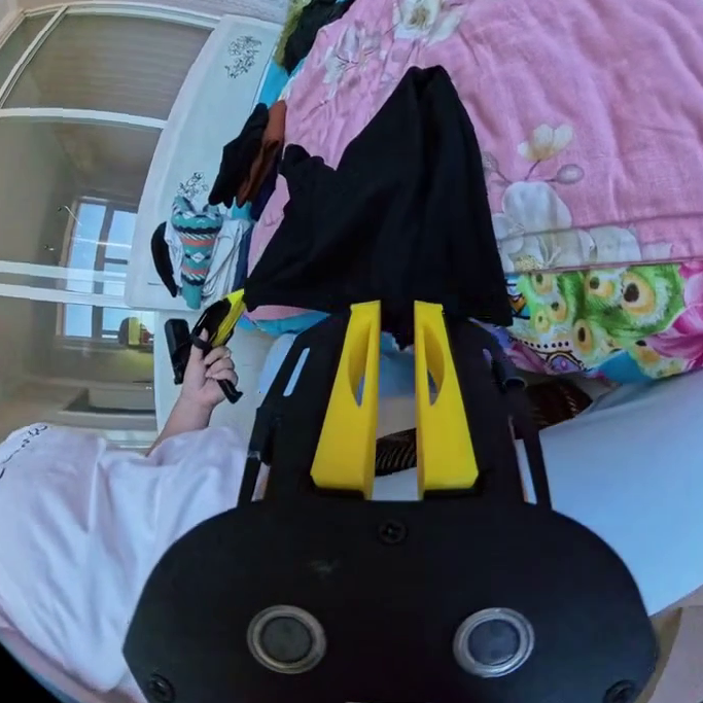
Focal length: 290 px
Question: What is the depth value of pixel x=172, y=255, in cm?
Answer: It's roughly 108.1 centimetres from the lens.

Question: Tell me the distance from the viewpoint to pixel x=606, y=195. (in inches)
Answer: 5.6 inches or so.

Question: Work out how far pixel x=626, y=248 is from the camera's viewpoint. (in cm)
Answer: Approximately 14.6 centimetres.

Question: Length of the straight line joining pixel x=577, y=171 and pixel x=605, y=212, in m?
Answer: Best guess: 0.043 metres.

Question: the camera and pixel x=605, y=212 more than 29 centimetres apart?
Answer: No

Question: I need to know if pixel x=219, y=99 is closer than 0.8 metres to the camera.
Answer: No

